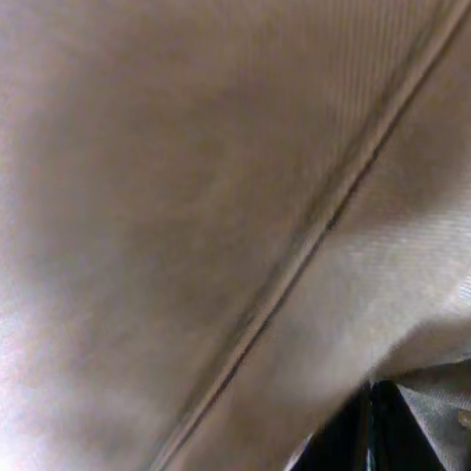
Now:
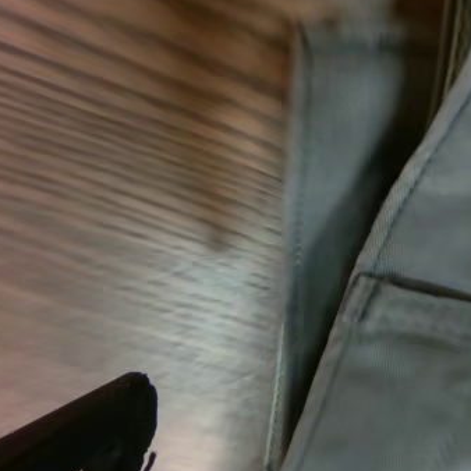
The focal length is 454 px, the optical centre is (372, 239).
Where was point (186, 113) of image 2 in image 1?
out of view
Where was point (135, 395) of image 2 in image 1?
on the gripper
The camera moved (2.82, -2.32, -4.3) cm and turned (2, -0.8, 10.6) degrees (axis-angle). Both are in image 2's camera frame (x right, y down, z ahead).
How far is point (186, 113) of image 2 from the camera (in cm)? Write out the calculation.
Same point in image 1: out of view, so can't triangulate
Estimated depth ≈ 10.5 cm
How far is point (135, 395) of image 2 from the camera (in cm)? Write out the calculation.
Same point in image 1: it moves with the camera, so can't triangulate
Estimated depth ≈ 8.8 cm
